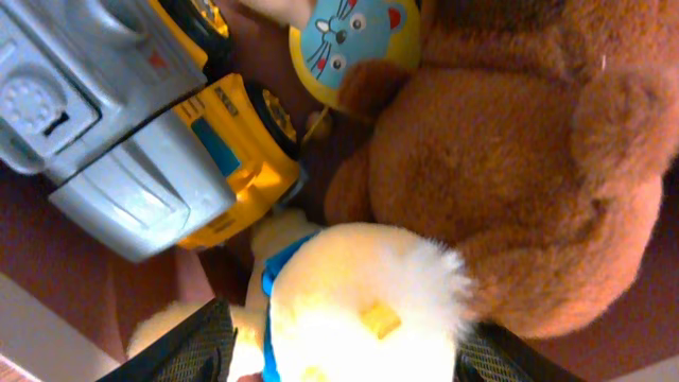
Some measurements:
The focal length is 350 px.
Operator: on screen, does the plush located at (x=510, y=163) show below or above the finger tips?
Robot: above
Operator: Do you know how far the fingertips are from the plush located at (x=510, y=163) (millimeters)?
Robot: 59 mm
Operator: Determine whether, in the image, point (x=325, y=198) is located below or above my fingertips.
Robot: above
